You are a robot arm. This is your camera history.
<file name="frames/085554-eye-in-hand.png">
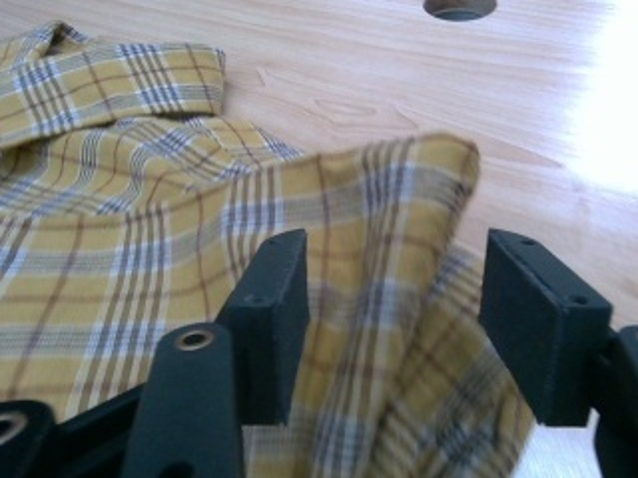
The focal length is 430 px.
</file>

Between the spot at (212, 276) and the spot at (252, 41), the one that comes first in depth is the spot at (212, 276).
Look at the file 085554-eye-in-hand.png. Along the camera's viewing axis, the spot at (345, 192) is 17.7 cm out.
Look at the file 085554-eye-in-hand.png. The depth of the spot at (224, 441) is 4.9 cm.
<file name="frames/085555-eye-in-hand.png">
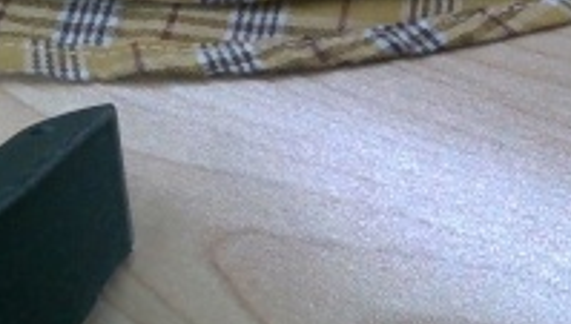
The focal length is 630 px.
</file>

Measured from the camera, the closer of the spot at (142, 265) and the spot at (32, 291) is the spot at (32, 291).
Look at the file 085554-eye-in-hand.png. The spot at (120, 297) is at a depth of 19.1 cm.
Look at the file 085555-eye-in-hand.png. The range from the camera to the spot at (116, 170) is 8.5 cm.
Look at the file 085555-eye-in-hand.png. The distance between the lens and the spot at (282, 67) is 11.1 cm.
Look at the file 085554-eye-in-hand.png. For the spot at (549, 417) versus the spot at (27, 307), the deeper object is the spot at (27, 307).
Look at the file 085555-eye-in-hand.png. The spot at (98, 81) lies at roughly 11.5 cm from the camera.
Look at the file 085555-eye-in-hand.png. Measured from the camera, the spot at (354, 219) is 9.8 cm away.
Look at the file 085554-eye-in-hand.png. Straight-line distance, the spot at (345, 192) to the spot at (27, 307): 14.2 cm.
